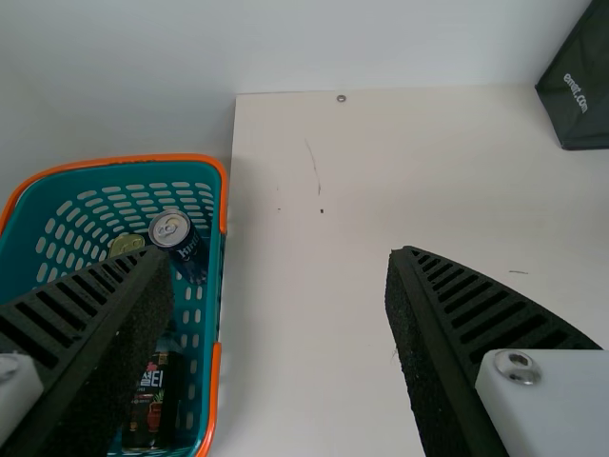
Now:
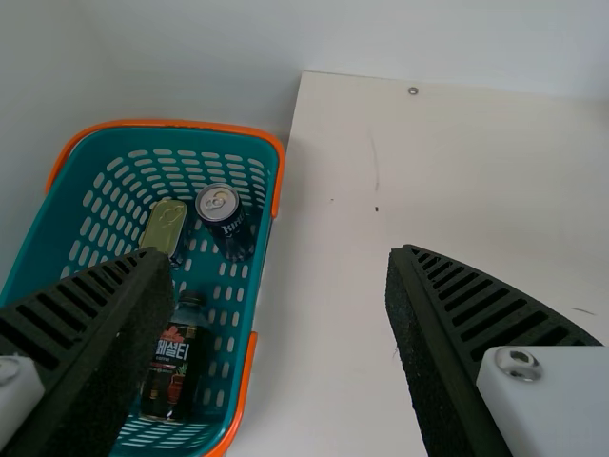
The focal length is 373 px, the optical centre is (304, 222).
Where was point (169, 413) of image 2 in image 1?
[152, 442]
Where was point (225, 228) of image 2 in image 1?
[181, 251]
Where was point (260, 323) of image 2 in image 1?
[225, 336]
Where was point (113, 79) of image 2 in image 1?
[54, 127]
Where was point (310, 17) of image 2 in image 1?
[233, 44]
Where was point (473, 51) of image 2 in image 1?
[387, 56]
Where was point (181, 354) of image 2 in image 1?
[156, 382]
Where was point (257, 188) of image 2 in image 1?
[209, 210]
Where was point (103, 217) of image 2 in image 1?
[59, 261]
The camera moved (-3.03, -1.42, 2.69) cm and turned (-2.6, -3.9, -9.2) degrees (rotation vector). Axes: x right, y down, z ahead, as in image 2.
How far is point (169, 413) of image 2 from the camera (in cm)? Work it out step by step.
Match in image 1: (152, 442)
Lens distortion: small
With the camera's turn undone = (152, 442) rotated by (2.6, 3.9, 9.2) degrees = (154, 391)
Disparity in y = 391 - 413 = -22 px
Pixels from centre = 391 - 222 = 169 px
Depth = (focal length * move down - pixels from centre * move ahead) / disparity = (373 * (-1.42) - 169 * 2.69) / (-22) = (-529.66 - 454.61) / (-22) = -984.27 / (-22) = 44.7 cm
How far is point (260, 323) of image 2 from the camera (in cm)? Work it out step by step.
Match in image 1: (225, 336)
Lens distortion: small
With the camera's turn undone = (225, 336) rotated by (2.6, 3.9, 9.2) degrees = (237, 305)
Disparity in x = 237 - 260 = -23 px
Pixels from centre = 237 - 304 = -67 px
Depth = (focal length * move right - pixels from centre * move ahead) / disparity = (373 * (-3.03) - (-67) * 2.69) / (-23) = (-1130.19 - (-180.23)) / (-23) = -949.96 / (-23) = 41.3 cm
